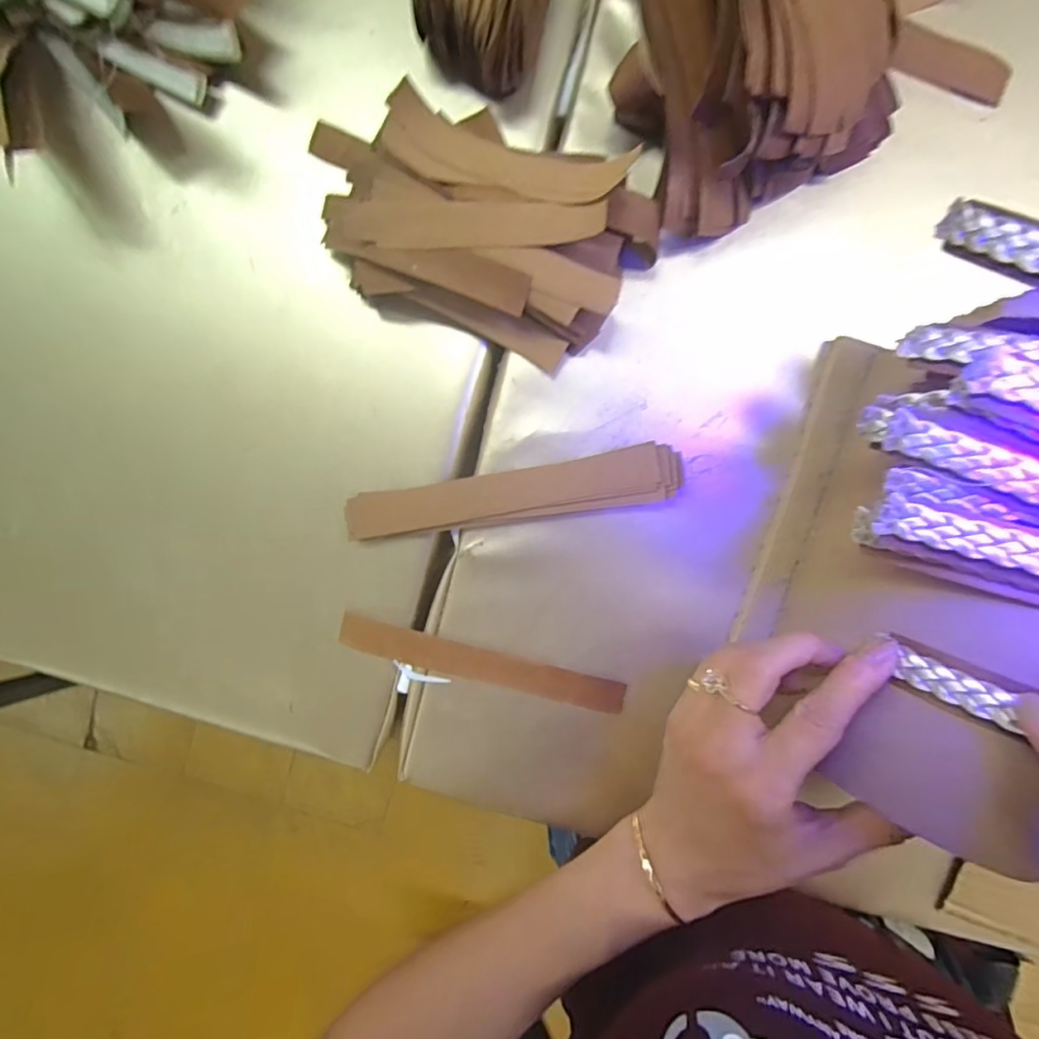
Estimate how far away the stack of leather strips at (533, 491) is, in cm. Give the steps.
Opposite edges: (346, 526), (681, 467)
Physical span ~ 18.2 cm
Span in the image = sqrt((681 - 346)**2 + (526 - 467)**2) = 340 px
Focal length ~ 570 px
Depth = focal length * physical span / span in the image = 570 * 18.2 / 340 = 30.5 cm
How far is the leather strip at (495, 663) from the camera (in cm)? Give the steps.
Opposite edges: (339, 630), (623, 705)
Physical span ~ 16.5 cm
Span in the image = sqrt((623 - 339)**2 + (705 - 630)**2) = 294 px
Depth = focal length * physical span / span in the image = 570 * 16.5 / 294 = 32.0 cm
